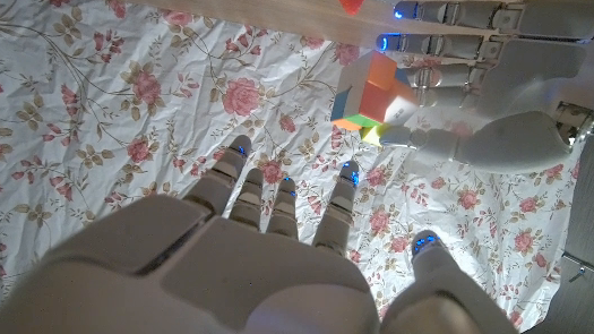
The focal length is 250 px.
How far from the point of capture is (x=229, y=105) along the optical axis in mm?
589

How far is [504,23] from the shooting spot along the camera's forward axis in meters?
0.182

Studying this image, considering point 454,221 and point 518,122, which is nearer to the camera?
point 518,122

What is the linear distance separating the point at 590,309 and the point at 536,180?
4.794ft

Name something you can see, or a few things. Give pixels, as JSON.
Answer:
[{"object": "cube", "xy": [372, 101]}]

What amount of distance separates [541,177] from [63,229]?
130.2 cm

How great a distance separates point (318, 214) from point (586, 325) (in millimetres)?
2057

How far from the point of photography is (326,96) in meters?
0.613

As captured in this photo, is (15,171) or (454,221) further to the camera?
(454,221)

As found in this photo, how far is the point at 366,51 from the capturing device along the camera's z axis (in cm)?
60.8

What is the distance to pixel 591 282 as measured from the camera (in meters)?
1.427

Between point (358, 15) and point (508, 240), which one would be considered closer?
point (358, 15)

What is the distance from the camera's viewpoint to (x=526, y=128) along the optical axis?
166 mm

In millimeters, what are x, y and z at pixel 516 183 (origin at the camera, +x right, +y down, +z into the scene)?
(706, 51, 772)

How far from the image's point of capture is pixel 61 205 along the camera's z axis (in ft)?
1.924

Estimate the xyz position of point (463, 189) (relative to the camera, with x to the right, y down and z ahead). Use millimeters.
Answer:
(480, 61, 700)

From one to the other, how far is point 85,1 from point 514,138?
0.700 m

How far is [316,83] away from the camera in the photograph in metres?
0.608
